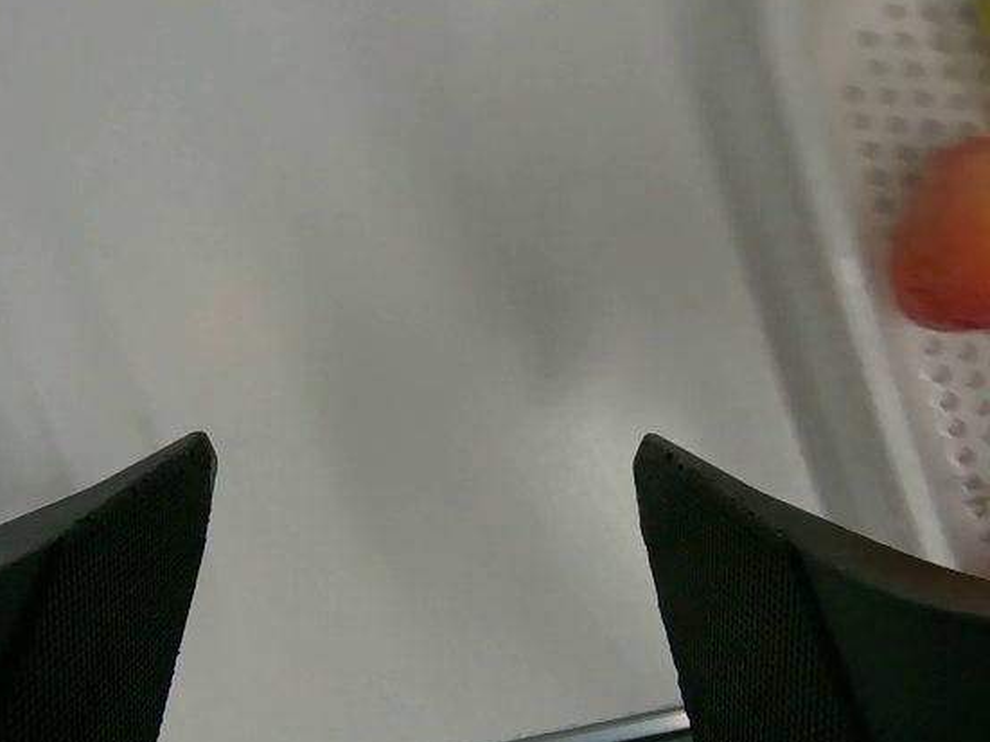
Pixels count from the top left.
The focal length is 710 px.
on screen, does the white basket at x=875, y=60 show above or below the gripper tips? above
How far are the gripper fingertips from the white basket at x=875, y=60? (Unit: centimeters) 28.0
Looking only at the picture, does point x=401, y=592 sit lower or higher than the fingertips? lower
